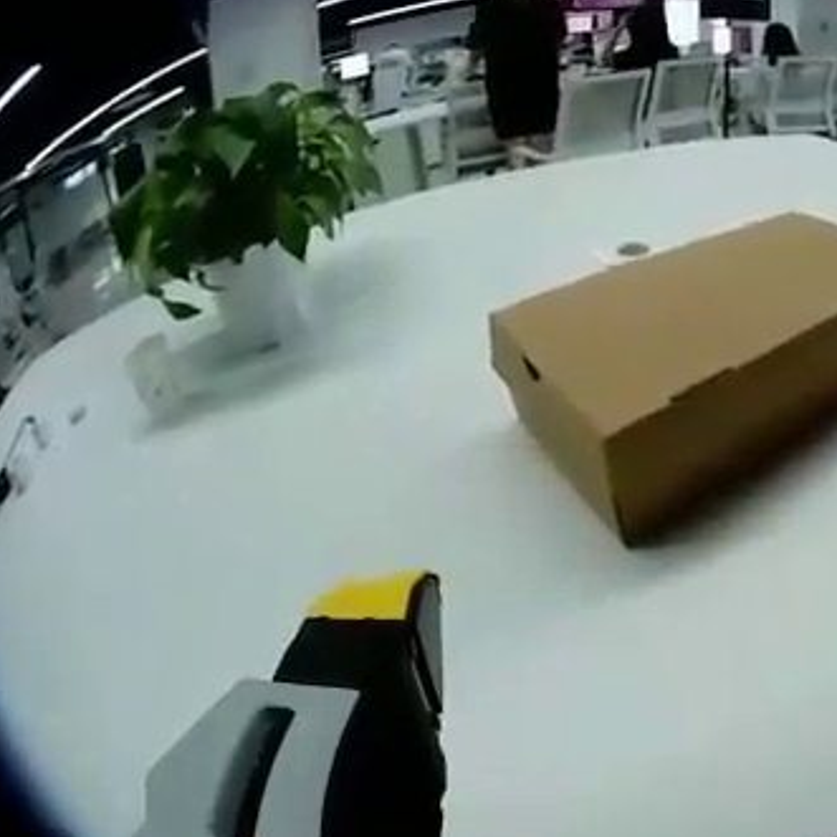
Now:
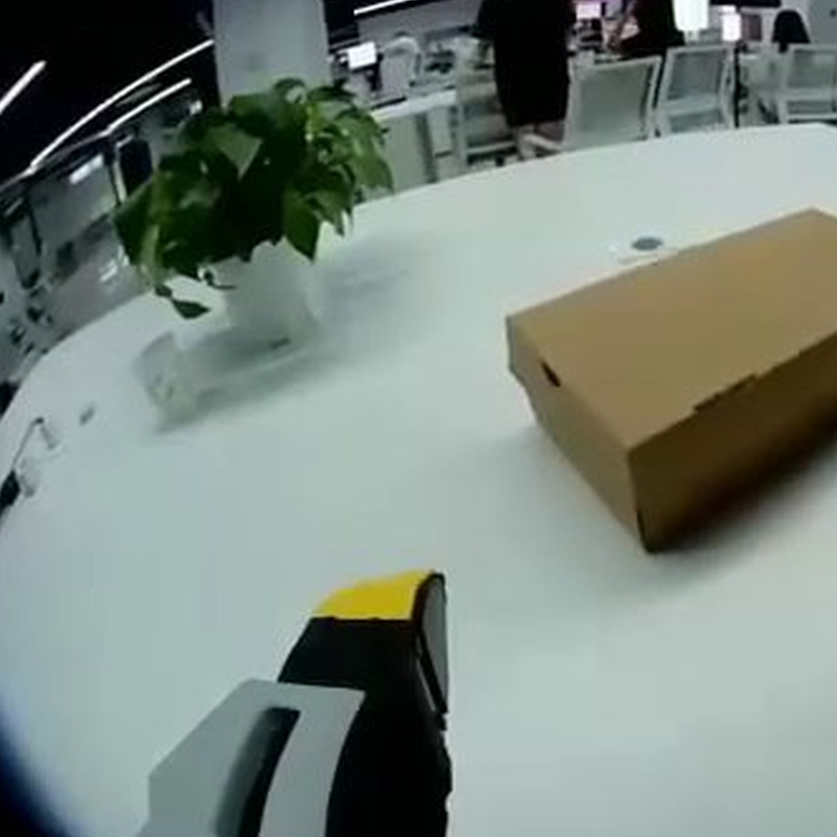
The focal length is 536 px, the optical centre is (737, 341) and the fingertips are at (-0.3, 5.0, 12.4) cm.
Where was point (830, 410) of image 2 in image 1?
[811, 407]
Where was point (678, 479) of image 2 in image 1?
[657, 471]
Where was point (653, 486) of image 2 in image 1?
[630, 479]
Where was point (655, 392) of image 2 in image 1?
[632, 384]
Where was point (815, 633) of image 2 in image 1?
[797, 627]
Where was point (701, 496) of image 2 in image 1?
[681, 490]
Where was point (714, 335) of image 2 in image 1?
[692, 329]
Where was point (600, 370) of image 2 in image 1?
[580, 363]
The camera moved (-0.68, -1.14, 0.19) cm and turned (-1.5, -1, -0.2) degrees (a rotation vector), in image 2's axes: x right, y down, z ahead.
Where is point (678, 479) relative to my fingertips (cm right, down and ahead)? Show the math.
Same point in image 1: (657, 471)
Lens distortion: small
Without the rotation = (657, 471) rotated by (1.5, 1, 0.2) degrees = (667, 456)
Shift in y = 456 − 479 = -23 px
Pixels from centre = 456 − 341 = 115 px
Depth = (focal length × move down − pixels from centre × move ahead) ÷ shift = (536 × (-1.14) − 115 × 0.19) ÷ (-23) = (-611.04 − 21.85) ÷ (-23) = -632.89 ÷ (-23) = 27.5 cm
Right of the camera ≈ -3.1 cm
Down from the camera ≈ 7.3 cm
Offset = (right, down, depth) − fingertips = (-3.1, 7.3, 27.5) − (-0.3, 5.0, 12.4) = (-2.8, 2.3, 15.1) cm
Between the fingers? no
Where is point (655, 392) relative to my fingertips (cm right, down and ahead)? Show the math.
Same point in image 1: (632, 384)
Lens distortion: small
Without the rotation = (632, 384) rotated by (1.5, 1, 0.2) degrees = (642, 369)
Shift in y = 369 − 392 = -23 px
Pixels from centre = 369 − 341 = 28 px
Depth = (focal length × move down − pixels from centre × move ahead) ÷ shift = (536 × (-1.14) − 28 × 0.19) ÷ (-23) = (-611.04 − 5.32) ÷ (-23) = -616.36 ÷ (-23) = 26.8 cm
Right of the camera = (x − centre x) × depth ÷ focal length = (655 − 737) × 26.8 ÷ 536 = -4.1 cm
Down from the camera = (y − centre y) × depth ÷ focal length = (392 − 341) × 26.8 ÷ 536 = 2.5 cm
Offset = (right, down, depth) − fingertips = (-4.1, 2.5, 26.8) − (-0.3, 5.0, 12.4) = (-3.8, -2.5, 14.4) cm
Between the fingers? no
